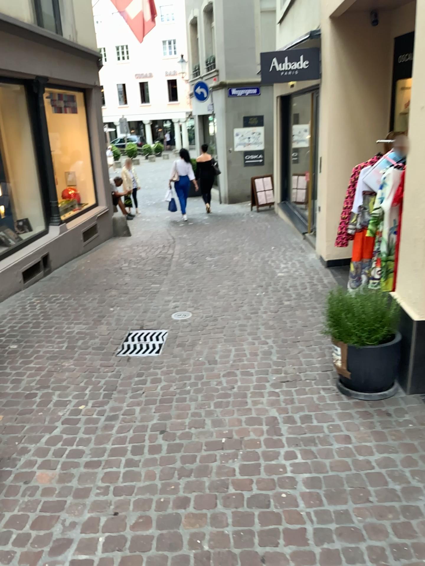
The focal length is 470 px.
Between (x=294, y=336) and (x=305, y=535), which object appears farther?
(x=294, y=336)

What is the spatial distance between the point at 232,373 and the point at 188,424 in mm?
702

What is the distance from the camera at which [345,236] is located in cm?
391

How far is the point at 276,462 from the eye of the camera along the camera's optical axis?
95.9 inches

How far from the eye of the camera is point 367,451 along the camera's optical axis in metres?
2.46

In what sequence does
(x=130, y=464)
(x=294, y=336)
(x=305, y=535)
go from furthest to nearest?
(x=294, y=336), (x=130, y=464), (x=305, y=535)

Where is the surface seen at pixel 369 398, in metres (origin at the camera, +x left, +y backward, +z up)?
(-0.98, -2.95, -0.75)

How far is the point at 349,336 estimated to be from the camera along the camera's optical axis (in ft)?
9.47

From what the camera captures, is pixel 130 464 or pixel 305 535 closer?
pixel 305 535

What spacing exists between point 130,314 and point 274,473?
9.17 feet

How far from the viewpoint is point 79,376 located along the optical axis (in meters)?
3.54

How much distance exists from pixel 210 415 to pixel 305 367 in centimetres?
91

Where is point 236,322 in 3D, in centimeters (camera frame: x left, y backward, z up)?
(-24, -441, -43)

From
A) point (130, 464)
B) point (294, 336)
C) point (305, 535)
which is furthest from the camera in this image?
point (294, 336)

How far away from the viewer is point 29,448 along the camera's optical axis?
2650 mm

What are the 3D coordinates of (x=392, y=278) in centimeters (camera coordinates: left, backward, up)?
(-134, -354, -1)

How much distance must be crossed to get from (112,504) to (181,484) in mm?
335

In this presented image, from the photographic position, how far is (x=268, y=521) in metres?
2.06

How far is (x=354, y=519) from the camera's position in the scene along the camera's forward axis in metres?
2.03

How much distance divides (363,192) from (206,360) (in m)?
1.77

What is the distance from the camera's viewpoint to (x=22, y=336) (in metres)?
4.32

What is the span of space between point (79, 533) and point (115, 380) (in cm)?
145
